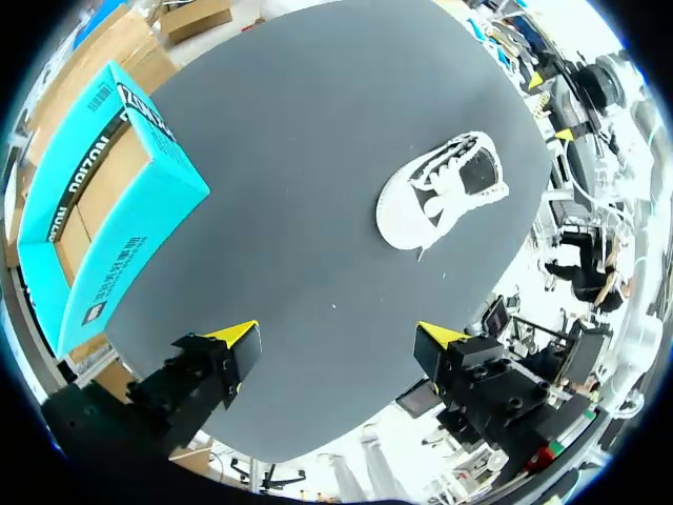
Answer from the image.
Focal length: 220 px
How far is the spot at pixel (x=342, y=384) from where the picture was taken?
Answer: 30.8 cm
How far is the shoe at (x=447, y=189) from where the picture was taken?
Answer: 23.5 cm
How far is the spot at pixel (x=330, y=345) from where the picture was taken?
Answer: 29.8 cm
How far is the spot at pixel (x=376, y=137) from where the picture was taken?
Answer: 29.1 cm
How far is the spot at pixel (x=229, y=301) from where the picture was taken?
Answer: 26.3 cm
